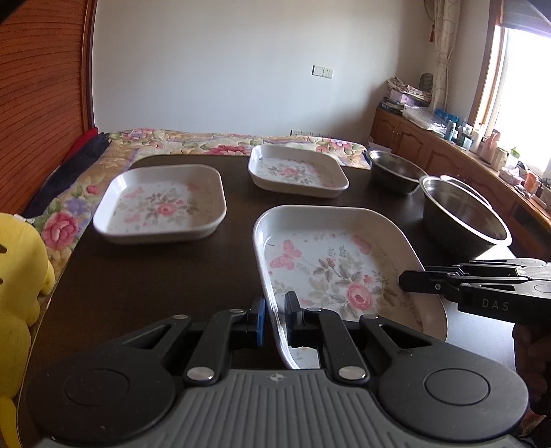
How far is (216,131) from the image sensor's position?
1896mm

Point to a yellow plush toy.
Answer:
(17,293)

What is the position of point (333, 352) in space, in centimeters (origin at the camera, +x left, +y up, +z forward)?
(-1.6, -3.3, 7.1)

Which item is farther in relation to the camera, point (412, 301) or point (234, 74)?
point (234, 74)

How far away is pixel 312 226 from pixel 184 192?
0.183 metres

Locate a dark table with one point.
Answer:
[138, 276]

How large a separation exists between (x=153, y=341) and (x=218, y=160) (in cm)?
37.4

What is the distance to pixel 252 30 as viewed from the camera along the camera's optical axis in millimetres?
1413

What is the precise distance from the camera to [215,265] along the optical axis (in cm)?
22.6

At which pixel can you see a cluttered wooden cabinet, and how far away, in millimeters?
(448, 148), 1289 millimeters

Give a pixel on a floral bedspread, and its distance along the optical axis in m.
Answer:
(207, 141), 1.155 m

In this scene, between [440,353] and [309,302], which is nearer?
[440,353]

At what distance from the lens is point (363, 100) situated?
190.3 cm

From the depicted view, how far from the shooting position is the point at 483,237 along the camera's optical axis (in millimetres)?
235

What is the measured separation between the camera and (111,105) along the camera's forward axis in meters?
1.517

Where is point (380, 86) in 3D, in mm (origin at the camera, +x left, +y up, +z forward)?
(-881, 1353, 1830)

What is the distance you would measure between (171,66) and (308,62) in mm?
1048

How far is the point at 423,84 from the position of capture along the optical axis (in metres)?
1.738

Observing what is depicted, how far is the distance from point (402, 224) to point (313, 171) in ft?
0.559

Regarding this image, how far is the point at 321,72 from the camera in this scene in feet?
5.637

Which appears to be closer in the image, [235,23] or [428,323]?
[428,323]
